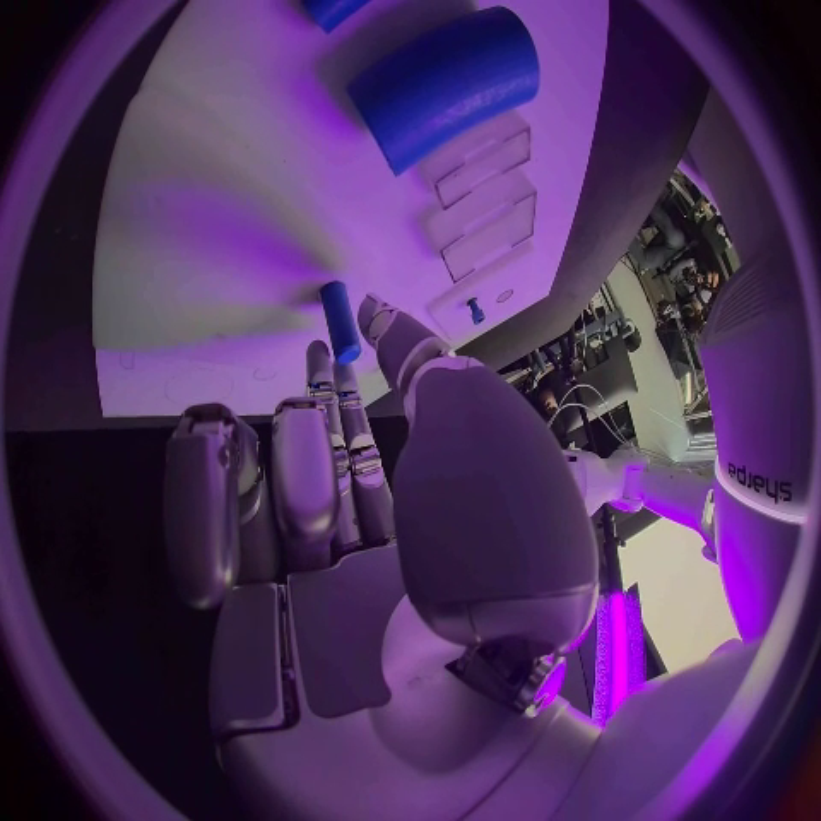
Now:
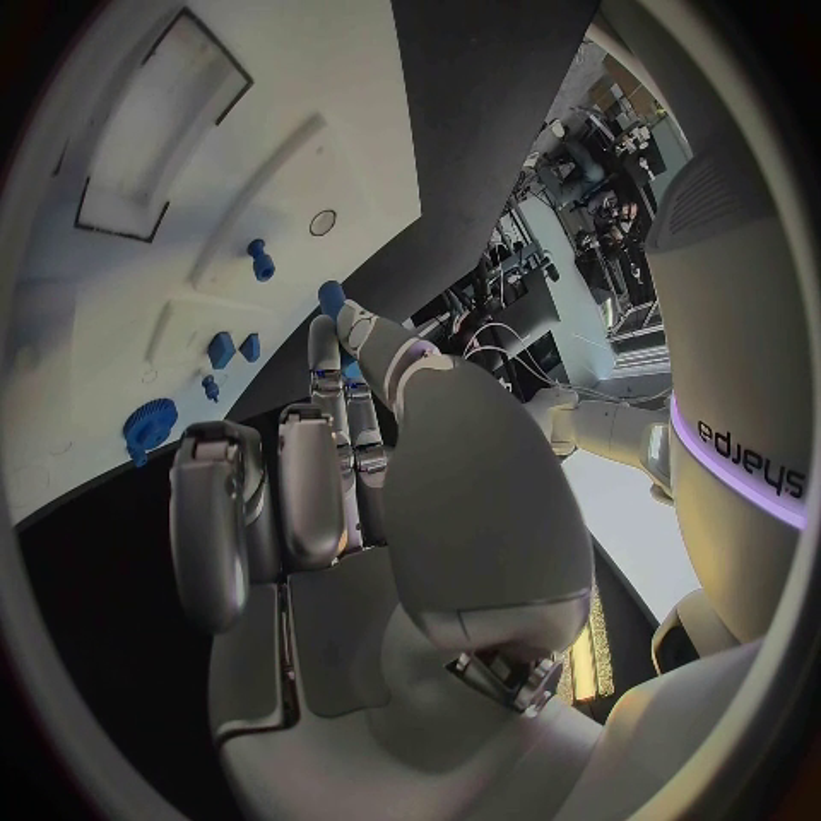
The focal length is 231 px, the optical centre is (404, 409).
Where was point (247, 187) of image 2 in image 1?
[487, 266]
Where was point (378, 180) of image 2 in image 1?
[537, 273]
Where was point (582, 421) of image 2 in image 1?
[650, 482]
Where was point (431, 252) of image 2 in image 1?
[543, 318]
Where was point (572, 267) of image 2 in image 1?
[652, 337]
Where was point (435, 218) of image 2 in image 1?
[553, 296]
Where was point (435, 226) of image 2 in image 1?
[550, 302]
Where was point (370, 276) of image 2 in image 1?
[503, 329]
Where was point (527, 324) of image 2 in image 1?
[607, 390]
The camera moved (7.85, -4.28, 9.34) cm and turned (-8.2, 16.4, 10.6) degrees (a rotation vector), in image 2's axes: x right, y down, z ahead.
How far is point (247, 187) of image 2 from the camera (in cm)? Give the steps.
Same point in image 1: (487, 266)
Lens distortion: too large to triangulate
Depth: about 7.9 cm
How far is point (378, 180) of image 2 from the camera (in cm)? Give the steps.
Same point in image 1: (537, 273)
Lens distortion: too large to triangulate
Depth: about 13.9 cm
